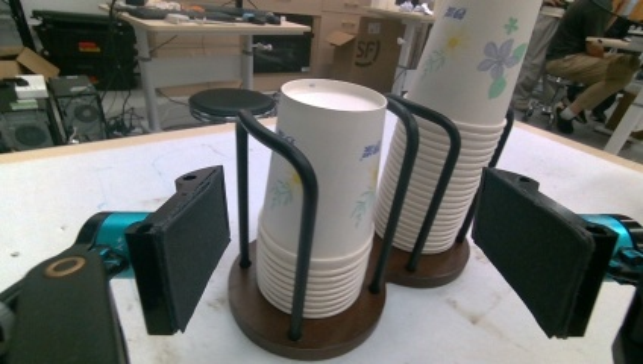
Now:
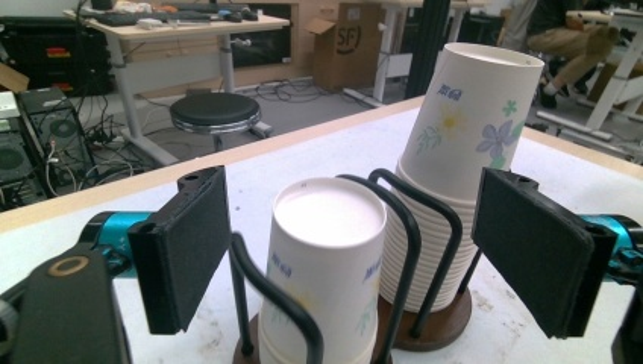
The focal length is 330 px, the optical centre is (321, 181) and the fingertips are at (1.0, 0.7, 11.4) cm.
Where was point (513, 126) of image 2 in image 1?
[514, 46]
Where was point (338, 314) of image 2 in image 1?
[335, 189]
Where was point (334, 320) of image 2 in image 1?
[331, 195]
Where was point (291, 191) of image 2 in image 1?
[299, 88]
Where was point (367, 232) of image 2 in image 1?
[367, 108]
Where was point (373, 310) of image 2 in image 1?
[369, 206]
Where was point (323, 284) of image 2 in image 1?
[322, 151]
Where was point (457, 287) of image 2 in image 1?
[455, 234]
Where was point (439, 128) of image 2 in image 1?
[443, 50]
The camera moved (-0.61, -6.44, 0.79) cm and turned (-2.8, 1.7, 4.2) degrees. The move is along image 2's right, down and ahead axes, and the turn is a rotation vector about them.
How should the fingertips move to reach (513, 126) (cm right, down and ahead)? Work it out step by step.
Match in image 1: (514, 46)
Lens distortion: small
Corrected for the turn = (514, 46) rotated by (2.8, -1.7, -4.2) degrees = (494, 16)
Parallax in y = 16 - 126 = -110 px
Pixels from centre = 16 - 181 = -165 px
Depth = (focal length × move down - pixels from centre × move ahead) / parallax = (330 × (-6.44) - (-165) × 0.79) / (-110) = (-2125.2 - (-130.35)) / (-110) = -1994.85 / (-110) = 18.1 cm
Right of the camera = (x - centre x) × depth / focal length = (513 - 321) × 18.1 / 330 = 10.5 cm
Down from the camera = (y - centre y) × depth / focal length = (126 - 181) × 18.1 / 330 = -3.0 cm
From the fingertips = (right, down, depth) - fingertips = (10.5, -3.0, 18.1) - (1.0, 0.7, 11.4) = (9.5, -3.7, 6.7) cm
If I closed now, would that point be between the fingertips? no
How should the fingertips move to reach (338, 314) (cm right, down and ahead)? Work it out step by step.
Match in image 1: (335, 189)
Lens distortion: small
Corrected for the turn = (335, 189) rotated by (2.8, -1.7, -4.2) degrees = (325, 172)
Parallax in y = 172 - 314 = -142 px
Pixels from centre = 172 - 181 = -9 px
Depth = (focal length × move down - pixels from centre × move ahead) / parallax = (330 × (-6.44) - (-9) × 0.79) / (-142) = (-2125.2 - (-7.11)) / (-142) = -2118.09 / (-142) = 14.9 cm
Right of the camera = (x - centre x) × depth / focal length = (338 - 321) × 14.9 / 330 = 0.8 cm
Down from the camera = (y - centre y) × depth / focal length = (314 - 181) × 14.9 / 330 = 6.0 cm
From the fingertips = (right, down, depth) - fingertips = (0.8, 6.0, 14.9) - (1.0, 0.7, 11.4) = (-0.2, 5.3, 3.5) cm
If I closed now, would that point be between the fingertips? no
